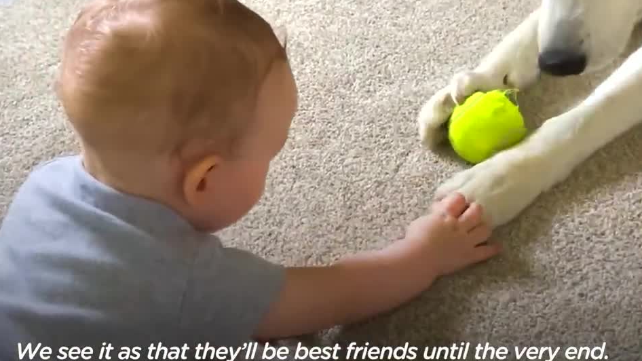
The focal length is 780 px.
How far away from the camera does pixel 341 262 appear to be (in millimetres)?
788

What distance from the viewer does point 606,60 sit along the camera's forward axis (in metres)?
0.98

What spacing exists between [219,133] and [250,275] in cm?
14

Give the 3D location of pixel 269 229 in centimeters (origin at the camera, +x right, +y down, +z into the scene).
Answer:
(-6, 5, 87)

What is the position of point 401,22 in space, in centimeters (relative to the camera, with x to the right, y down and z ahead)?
(11, -22, 111)

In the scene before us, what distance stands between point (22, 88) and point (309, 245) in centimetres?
49

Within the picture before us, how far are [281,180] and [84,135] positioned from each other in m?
0.30

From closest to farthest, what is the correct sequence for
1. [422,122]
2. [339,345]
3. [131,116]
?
[131,116] → [339,345] → [422,122]

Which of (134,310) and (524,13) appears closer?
(134,310)

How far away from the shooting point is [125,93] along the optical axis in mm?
608

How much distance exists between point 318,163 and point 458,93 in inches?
7.3

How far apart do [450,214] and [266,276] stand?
0.75 ft

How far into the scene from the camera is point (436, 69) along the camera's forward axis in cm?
103

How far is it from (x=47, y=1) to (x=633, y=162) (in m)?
0.87

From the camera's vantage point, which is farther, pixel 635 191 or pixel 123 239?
pixel 635 191

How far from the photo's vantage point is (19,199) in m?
0.75

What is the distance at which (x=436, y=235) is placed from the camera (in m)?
0.81

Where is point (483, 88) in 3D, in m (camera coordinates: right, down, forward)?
(0.20, -0.11, 0.95)

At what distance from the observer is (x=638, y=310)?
74 cm

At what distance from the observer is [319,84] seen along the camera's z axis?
3.38ft

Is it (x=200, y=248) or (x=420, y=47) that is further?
(x=420, y=47)

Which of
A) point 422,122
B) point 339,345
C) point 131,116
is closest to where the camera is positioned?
point 131,116

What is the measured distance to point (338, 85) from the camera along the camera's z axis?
3.37 feet
